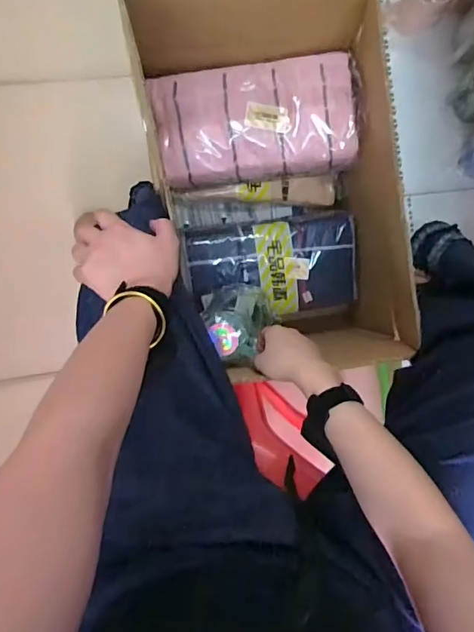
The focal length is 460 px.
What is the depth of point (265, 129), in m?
0.75
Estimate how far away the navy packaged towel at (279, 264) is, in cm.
90.1
